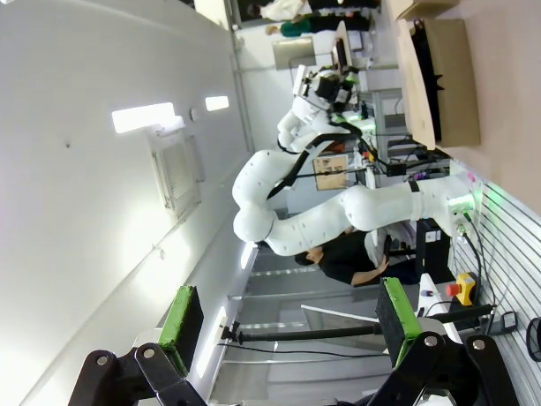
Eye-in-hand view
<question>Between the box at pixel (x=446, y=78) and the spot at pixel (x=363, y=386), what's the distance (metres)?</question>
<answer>approx. 3.00 metres</answer>
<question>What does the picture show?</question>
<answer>A sideways view of a bright indoor workspace with white robot arms, cardboard boxes and a few people, seen past a gripper with green pads.</answer>
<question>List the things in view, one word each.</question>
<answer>robots, people, boxes, gripper, cables, lights, ceiling</answer>
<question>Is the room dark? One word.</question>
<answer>No</answer>
